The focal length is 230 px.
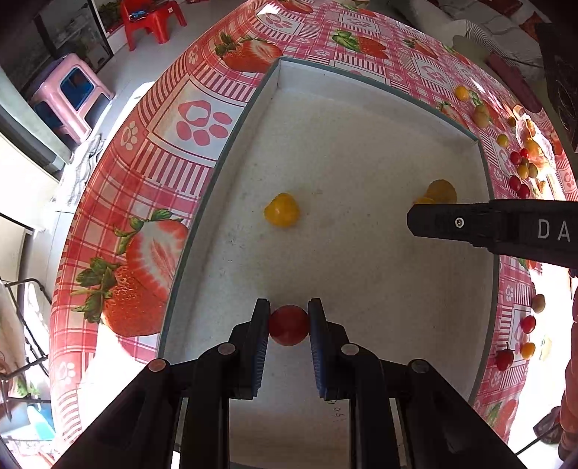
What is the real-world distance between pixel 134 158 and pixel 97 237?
0.055m

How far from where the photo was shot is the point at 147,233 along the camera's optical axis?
129 millimetres

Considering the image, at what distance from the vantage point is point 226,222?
14.4 cm

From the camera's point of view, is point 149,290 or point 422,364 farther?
point 149,290

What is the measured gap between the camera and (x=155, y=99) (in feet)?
0.387

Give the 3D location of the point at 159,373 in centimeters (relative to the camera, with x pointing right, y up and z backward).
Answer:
(-4.5, -4.7, -5.9)

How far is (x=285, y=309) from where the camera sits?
4.53 inches

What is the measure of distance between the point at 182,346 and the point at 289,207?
107 mm

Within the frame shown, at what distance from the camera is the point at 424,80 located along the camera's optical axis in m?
0.231

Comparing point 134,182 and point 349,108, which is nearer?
point 134,182

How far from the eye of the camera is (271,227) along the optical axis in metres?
0.145

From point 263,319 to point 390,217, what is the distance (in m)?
0.115

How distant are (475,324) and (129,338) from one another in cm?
26.8

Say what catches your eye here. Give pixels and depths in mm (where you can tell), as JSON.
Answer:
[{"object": "yellow tomato", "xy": [281, 210], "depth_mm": 131}, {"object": "red cherry tomato", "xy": [289, 325], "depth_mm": 109}, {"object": "orange fruit", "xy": [441, 191], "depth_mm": 144}, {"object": "pink stool", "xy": [71, 93]}, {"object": "white tray", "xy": [343, 141], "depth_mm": 171}, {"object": "red stool", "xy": [149, 15]}]

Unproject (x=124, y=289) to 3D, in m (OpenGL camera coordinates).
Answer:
(-0.104, -0.033, -0.115)

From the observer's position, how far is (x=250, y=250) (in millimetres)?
139

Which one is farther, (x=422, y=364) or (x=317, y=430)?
(x=317, y=430)

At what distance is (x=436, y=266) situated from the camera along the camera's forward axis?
14.8 centimetres
